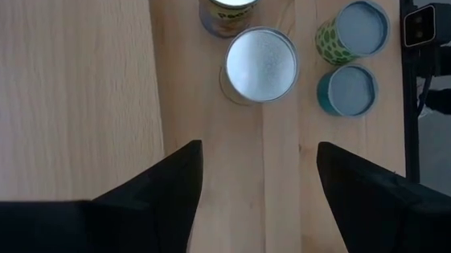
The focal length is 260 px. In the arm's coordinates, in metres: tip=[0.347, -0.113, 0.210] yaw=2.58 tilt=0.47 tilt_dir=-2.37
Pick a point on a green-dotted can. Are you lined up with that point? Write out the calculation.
Green-dotted can: pixel (351, 36)
Spot straight below the gripper: (231, 144)
Offset right in the image ≈ 0.129 m
Offset up in the image ≈ 0.119 m
Image right, in the arm's axes = (cos(yaw), sin(yaw)) = (cos(2.58), sin(2.58)) = (-0.846, 0.533)
Image up, in the arm's axes = (-sin(yaw), cos(yaw)) = (-0.533, -0.846)
Move = offset right * image right + offset up * image up = 0.129 * (-0.846, 0.533) + 0.119 * (-0.533, -0.846) = (-0.173, -0.032) m
Target = tip + move = (0.347, -0.113) + (-0.173, -0.032) = (0.174, -0.145) m
Distance to move = sqrt((-0.173)^2 + (-0.032)^2) = 0.176 m
Lined up (within 0.02 m)? 0.176 >= 0.02, so no
